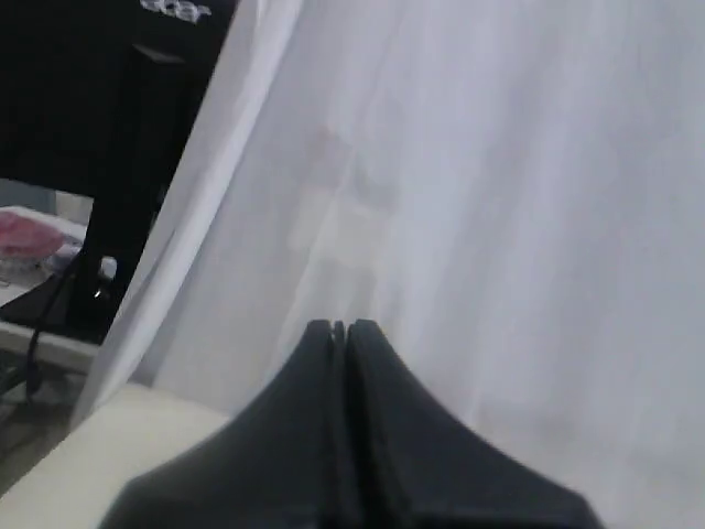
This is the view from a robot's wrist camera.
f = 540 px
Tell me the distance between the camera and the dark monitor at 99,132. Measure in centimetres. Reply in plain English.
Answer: Relative to the camera, the dark monitor at 99,132 sits at a depth of 78 centimeters.
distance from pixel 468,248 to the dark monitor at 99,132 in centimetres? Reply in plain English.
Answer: The actual distance between pixel 468,248 and the dark monitor at 99,132 is close to 54 centimeters.
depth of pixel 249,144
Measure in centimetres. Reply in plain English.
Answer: Relative to the camera, pixel 249,144 sits at a depth of 64 centimeters.
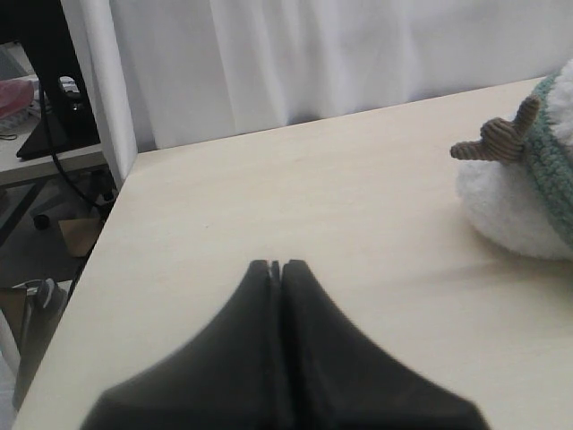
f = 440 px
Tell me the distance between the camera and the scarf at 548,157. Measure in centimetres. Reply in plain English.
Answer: Relative to the camera, the scarf at 548,157 sits at a depth of 28 centimeters.
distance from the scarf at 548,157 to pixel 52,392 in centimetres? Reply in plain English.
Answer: The actual distance between the scarf at 548,157 and pixel 52,392 is close to 38 centimeters.
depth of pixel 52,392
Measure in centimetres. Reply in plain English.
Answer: Relative to the camera, pixel 52,392 sits at a depth of 32 centimeters.
